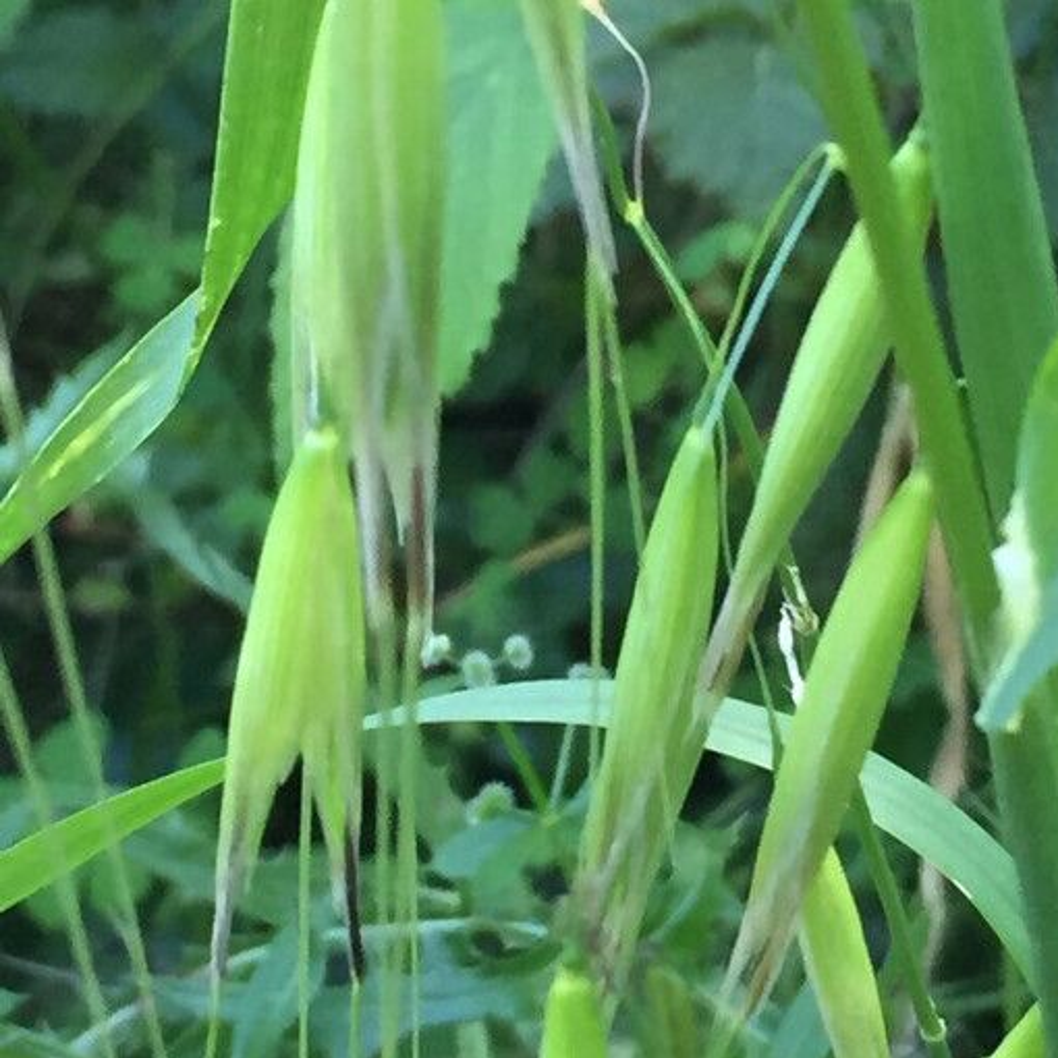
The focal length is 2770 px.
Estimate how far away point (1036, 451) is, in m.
0.102
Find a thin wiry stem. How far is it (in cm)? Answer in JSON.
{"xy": [303, 998], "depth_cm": 12.0}
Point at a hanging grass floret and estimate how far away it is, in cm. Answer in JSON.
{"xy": [299, 685], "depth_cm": 12.0}
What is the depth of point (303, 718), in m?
0.121
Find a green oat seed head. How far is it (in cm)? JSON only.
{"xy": [816, 413], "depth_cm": 12.5}
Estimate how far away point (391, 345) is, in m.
0.108
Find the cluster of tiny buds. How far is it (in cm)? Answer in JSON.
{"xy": [478, 658], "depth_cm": 17.3}
